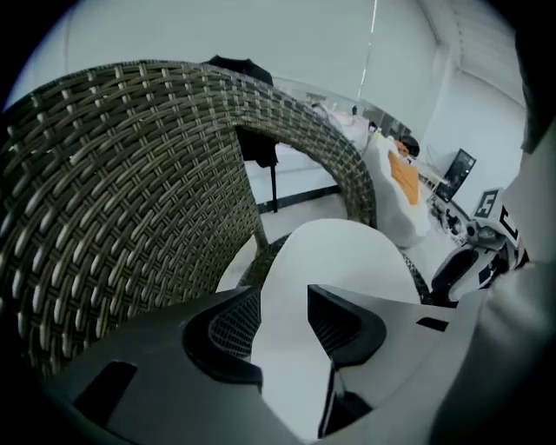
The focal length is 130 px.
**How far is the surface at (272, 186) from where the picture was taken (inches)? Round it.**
About 28 inches

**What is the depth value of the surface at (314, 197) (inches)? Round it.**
About 39 inches

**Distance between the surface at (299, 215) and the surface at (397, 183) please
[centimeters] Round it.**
About 64 centimeters

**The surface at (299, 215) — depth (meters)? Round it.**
About 0.90 meters

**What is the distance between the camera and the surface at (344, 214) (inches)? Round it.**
About 38 inches

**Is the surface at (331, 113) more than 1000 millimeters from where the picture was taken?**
No

